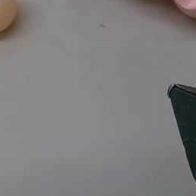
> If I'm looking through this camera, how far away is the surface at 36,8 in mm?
about 228 millimetres
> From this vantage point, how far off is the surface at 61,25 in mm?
about 215 millimetres
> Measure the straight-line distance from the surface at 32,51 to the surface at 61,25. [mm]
about 31 millimetres
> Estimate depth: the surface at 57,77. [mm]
about 187 millimetres
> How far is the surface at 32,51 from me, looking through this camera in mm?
about 201 millimetres
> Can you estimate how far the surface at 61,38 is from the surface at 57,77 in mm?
about 35 millimetres
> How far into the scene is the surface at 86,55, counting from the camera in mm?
about 197 millimetres
